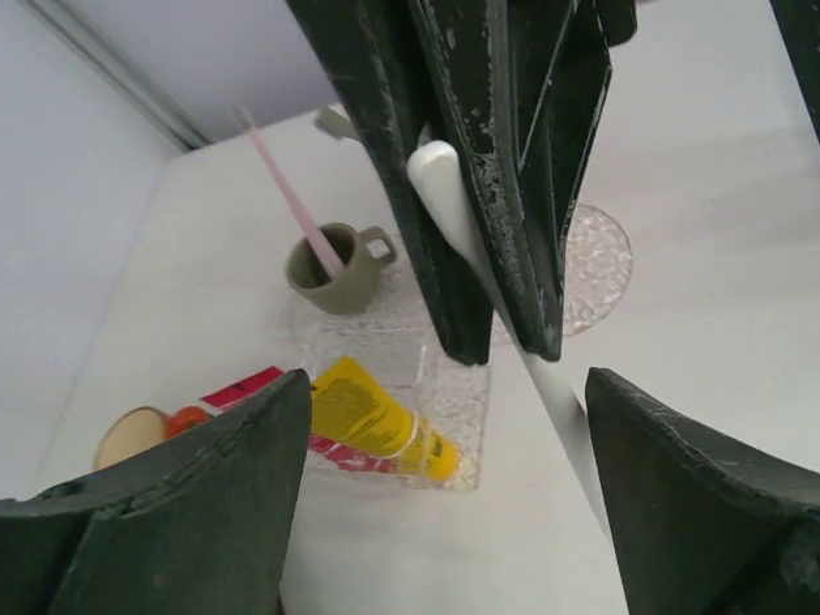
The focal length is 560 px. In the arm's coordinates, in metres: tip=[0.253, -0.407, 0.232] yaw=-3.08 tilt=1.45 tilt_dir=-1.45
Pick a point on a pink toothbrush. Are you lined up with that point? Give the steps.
Pink toothbrush: at (324, 251)
Where the gripper would land, going straight down: (605, 532)
Gap right in the image ≈ -0.183 m
Gap up in the image ≈ 0.219 m
Image right, in the arm's axes = (cos(yaw), sin(yaw)) = (cos(-3.08), sin(-3.08)) = (-0.998, -0.062)
Image up, in the arm's axes = (-sin(yaw), cos(yaw)) = (0.062, -0.998)
Move = gap right × image right + gap up × image up = -0.183 × (-0.998, -0.062) + 0.219 × (0.062, -0.998) = (0.196, -0.207) m
New position = tip + move = (0.253, -0.407) + (0.196, -0.207) = (0.449, -0.614) m
Length of the move = √(0.196² + (-0.207)²) = 0.285 m
Lined up (within 0.02 m)? 0.285 ≥ 0.02, so no
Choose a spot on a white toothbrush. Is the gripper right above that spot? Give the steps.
White toothbrush: at (431, 163)
Where the gripper would land, going straight down: (605, 532)
Gap right in the image ≈ 0.024 m, ignoring height (the point only appears left of the landing spot because of the viewpoint)
Gap up in the image ≈ 0.011 m
Image right, in the arm's axes = (cos(yaw), sin(yaw)) = (cos(-3.08), sin(-3.08)) = (-0.998, -0.062)
Image up, in the arm's axes = (-sin(yaw), cos(yaw)) = (0.062, -0.998)
Move = gap right × image right + gap up × image up = 0.024 × (-0.998, -0.062) + 0.011 × (0.062, -0.998) = (-0.023, -0.012) m
New position = tip + move = (0.253, -0.407) + (-0.023, -0.012) = (0.230, -0.419) m
Length of the move = √((-0.023)² + (-0.012)²) = 0.026 m
Lined up (within 0.02 m)? 0.026 ≥ 0.02, so no
